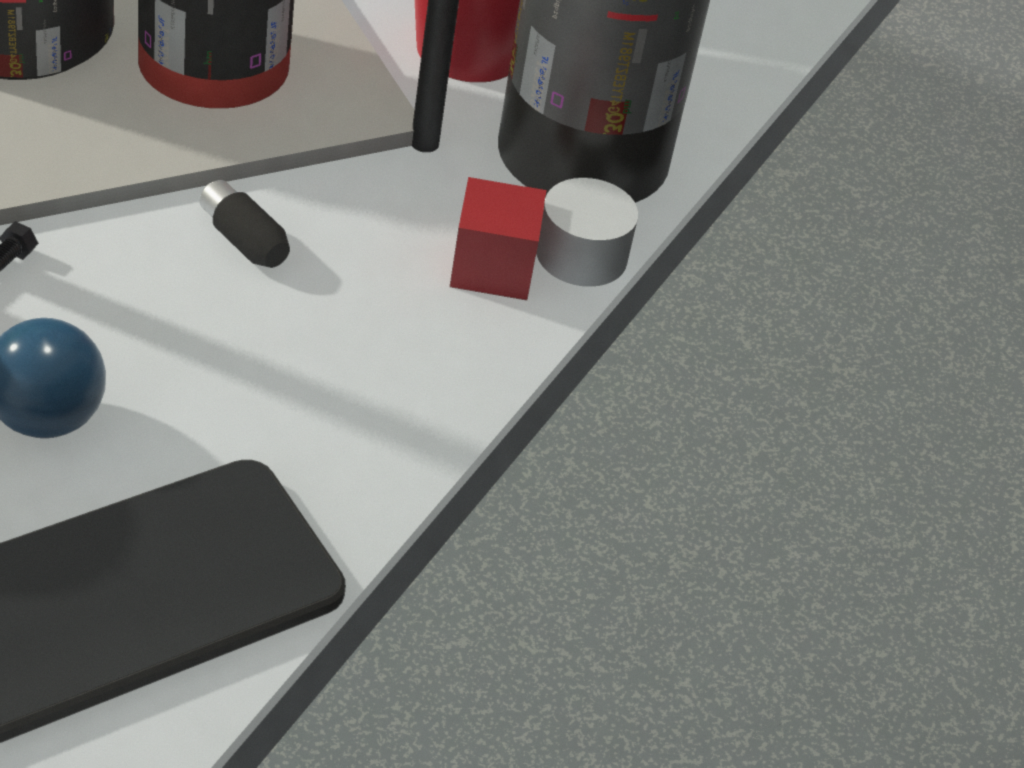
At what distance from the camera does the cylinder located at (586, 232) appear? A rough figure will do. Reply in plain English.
82 cm, roughly.
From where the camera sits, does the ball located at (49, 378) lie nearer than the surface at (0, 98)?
yes
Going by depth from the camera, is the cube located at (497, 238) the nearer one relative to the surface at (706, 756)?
yes
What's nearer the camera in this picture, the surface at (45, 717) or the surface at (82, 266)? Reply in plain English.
The closer one is the surface at (45, 717).
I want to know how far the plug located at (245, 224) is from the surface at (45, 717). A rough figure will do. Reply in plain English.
About 24 cm apart.
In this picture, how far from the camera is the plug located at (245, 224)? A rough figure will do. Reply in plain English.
Close to 81 cm.
